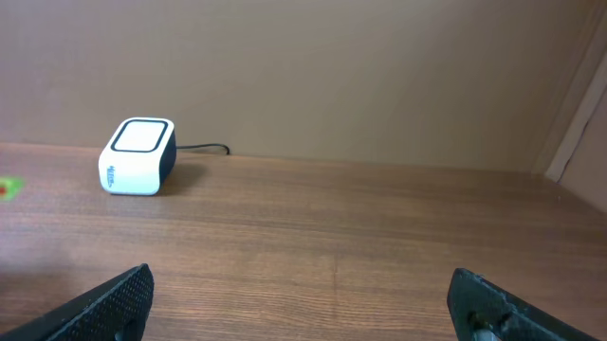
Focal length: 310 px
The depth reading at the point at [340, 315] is 0.299 m.
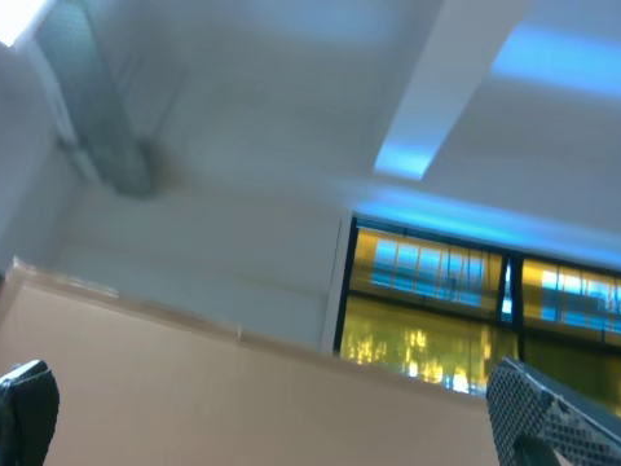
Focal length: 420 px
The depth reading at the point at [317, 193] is 2.752 m.
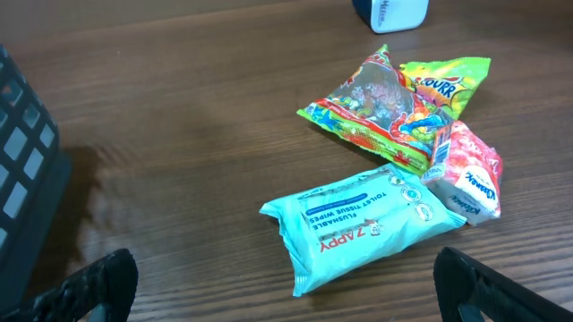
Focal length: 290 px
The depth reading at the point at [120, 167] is 0.303 m.
